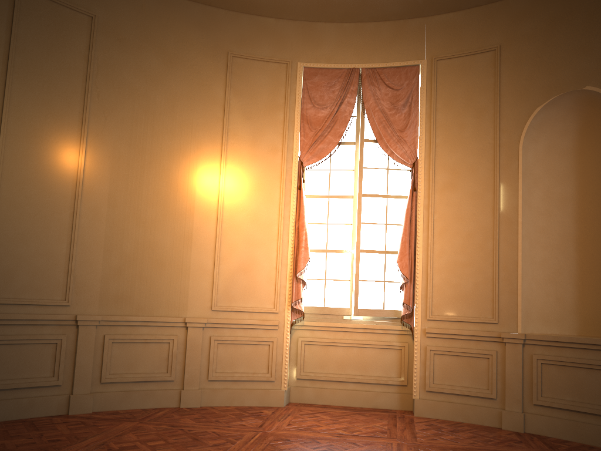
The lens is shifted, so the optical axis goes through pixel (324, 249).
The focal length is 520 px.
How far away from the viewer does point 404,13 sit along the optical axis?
567 centimetres

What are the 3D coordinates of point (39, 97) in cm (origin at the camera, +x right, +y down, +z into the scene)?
(-256, -137, 467)

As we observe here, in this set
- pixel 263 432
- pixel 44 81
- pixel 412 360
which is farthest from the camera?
pixel 412 360

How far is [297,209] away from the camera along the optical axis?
564 centimetres

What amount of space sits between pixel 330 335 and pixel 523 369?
2.01 metres

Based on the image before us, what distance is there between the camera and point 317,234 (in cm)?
588

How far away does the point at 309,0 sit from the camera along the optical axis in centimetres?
551

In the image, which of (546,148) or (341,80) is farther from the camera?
(341,80)

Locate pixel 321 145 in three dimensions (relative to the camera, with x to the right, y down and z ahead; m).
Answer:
(-0.03, -1.14, 5.71)

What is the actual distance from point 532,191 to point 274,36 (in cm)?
327

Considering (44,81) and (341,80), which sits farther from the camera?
(341,80)

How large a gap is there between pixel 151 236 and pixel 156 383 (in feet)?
4.77

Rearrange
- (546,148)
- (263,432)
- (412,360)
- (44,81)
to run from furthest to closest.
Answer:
(412,360), (546,148), (44,81), (263,432)

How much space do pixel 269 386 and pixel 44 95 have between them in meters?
3.52

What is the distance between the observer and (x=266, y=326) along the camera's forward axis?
18.0ft

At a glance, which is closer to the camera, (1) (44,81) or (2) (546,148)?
(1) (44,81)

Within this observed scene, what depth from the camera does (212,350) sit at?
17.5 feet

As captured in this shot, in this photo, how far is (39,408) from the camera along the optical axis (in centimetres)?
453

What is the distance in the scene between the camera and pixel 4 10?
14.7 ft

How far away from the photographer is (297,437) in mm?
4221

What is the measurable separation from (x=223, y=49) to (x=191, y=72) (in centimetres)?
46

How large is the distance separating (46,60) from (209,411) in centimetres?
359

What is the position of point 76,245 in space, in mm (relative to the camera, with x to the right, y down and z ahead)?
(-2296, -40, 4808)
